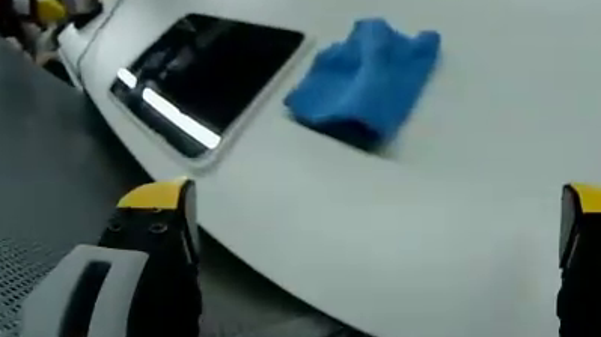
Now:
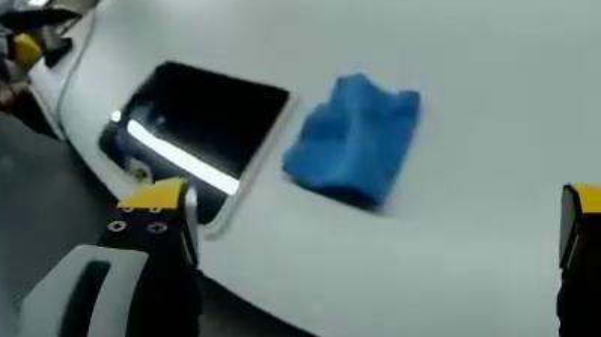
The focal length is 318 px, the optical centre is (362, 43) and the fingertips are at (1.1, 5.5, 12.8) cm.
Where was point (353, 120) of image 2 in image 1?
[366, 58]
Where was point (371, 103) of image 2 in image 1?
[388, 42]
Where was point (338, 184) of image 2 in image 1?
[342, 118]
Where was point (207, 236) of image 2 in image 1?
[196, 171]
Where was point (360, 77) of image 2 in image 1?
[380, 21]
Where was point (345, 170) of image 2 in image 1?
[351, 104]
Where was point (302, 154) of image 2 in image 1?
[307, 89]
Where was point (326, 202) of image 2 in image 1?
[326, 141]
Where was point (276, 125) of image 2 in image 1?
[286, 65]
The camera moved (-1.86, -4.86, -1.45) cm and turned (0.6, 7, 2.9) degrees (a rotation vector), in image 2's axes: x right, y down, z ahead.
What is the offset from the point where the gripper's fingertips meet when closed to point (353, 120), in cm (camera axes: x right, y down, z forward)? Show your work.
Match in image 1: (366, 58)
Lens distortion: small
Corrected for the turn = (366, 58) rotated by (-0.6, -7, -2.9) degrees = (328, 62)
Shift in y = 62 − 120 = -58 px
Pixels from centre = 62 − 43 = 19 px
Depth = (focal length × move down − pixels from centre × move ahead) ÷ shift = (318 × (-4.86) − 19 × (-1.45)) ÷ (-58) = (-1545.48 − (-27.55)) ÷ (-58) = -1517.93 ÷ (-58) = 26.2 cm
Right of the camera ≈ -0.8 cm
Down from the camera ≈ 6.5 cm
From the fingertips = (right, down, depth) − fingertips = (-0.8, 6.5, 26.2) − (1.1, 5.5, 12.8) = (-1.9, 1.0, 13.4) cm
Between the fingers? no
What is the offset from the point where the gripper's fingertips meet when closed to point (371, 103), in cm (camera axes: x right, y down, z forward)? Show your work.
Match in image 1: (388, 42)
Lens distortion: small
Corrected for the turn = (388, 42) rotated by (-0.6, -7, -2.9) degrees = (349, 45)
Shift in y = 45 − 103 = -58 px
Pixels from centre = 45 − 43 = 2 px
Depth = (focal length × move down − pixels from centre × move ahead) ÷ shift = (318 × (-4.86) − 2 × (-1.45)) ÷ (-58) = (-1545.48 − (-2.9)) ÷ (-58) = -1542.58 ÷ (-58) = 26.6 cm
Right of the camera = (x − centre x) × depth ÷ focal length = (371 − 362) × 26.6 ÷ 318 = 0.8 cm
Down from the camera = (y − centre y) × depth ÷ focal length = (103 − 43) × 26.6 ÷ 318 = 5.0 cm
From the fingertips = (right, down, depth) − fingertips = (0.8, 5.0, 26.6) − (1.1, 5.5, 12.8) = (-0.3, -0.5, 13.8) cm
Between the fingers? no
